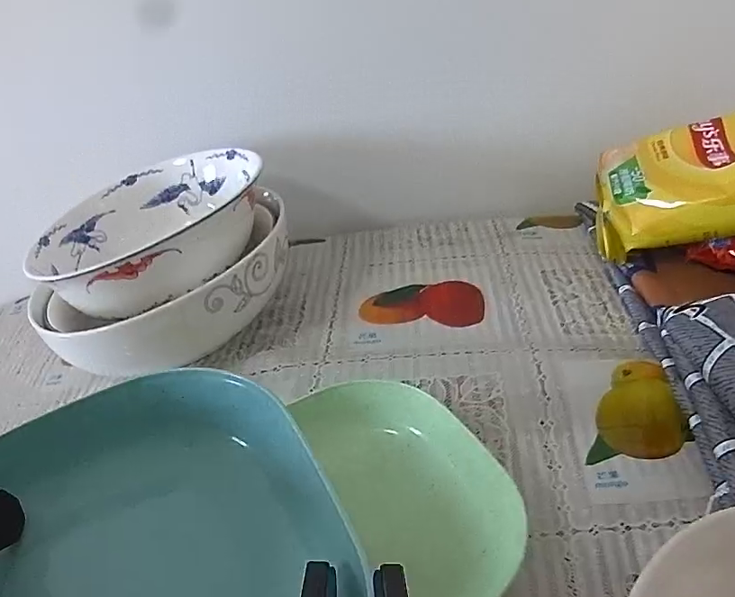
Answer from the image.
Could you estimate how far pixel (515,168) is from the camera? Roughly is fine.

The depth is 46 cm.

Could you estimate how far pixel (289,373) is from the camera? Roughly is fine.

The depth is 33 cm.

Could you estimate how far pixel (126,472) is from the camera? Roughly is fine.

The depth is 16 cm.

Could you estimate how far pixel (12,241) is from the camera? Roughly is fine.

The depth is 49 cm.

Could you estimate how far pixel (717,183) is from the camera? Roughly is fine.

The depth is 31 cm.

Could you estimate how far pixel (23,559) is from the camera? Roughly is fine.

The depth is 14 cm.

